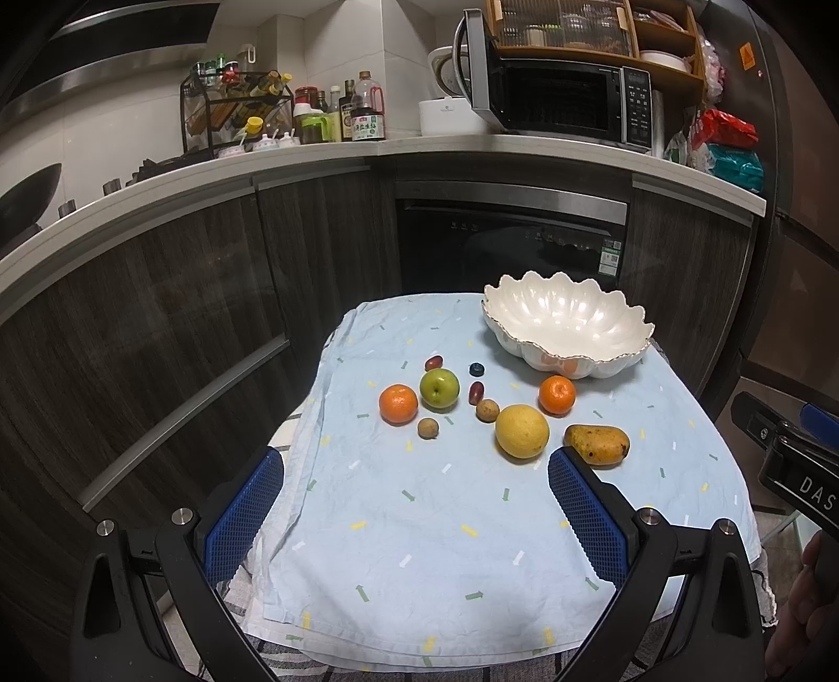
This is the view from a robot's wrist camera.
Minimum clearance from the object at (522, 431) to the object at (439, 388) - 6.3 centimetres
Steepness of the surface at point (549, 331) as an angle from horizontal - 1 degree
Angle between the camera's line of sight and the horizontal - 32 degrees
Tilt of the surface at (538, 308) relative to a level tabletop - 39 degrees
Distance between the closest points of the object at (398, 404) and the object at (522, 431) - 9.1 centimetres
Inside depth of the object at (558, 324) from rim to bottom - 6.1 centimetres
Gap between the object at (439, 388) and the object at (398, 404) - 1.1 centimetres
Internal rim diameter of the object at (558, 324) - 26.9 centimetres
